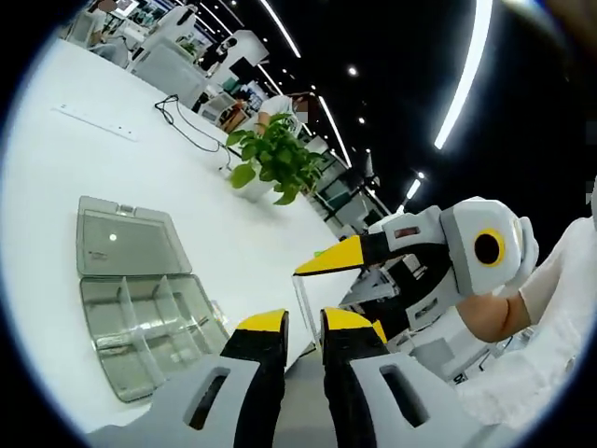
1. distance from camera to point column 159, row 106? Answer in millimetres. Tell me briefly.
Roughly 513 mm from the viewpoint.
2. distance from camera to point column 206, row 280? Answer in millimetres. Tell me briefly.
Roughly 291 mm from the viewpoint.
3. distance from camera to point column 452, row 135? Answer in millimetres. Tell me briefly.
Roughly 2169 mm from the viewpoint.
